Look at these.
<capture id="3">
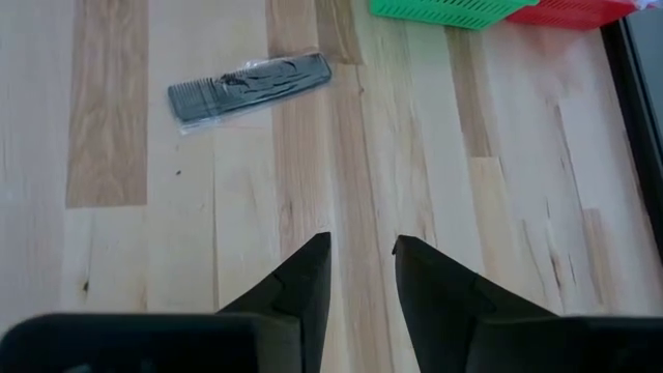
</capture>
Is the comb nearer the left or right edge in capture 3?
Left.
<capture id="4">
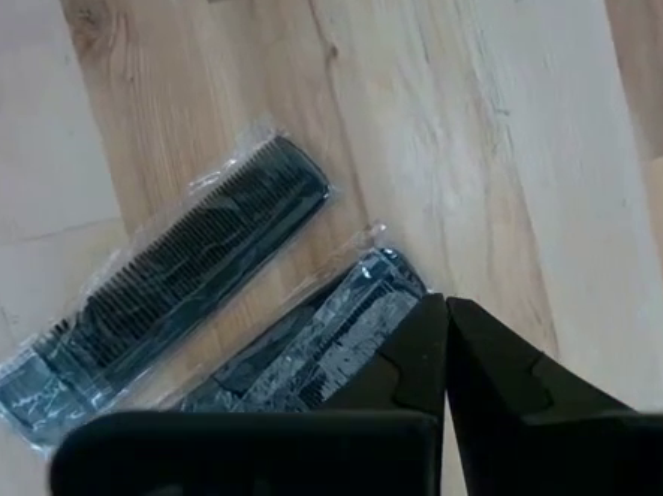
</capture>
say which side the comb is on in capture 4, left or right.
Left.
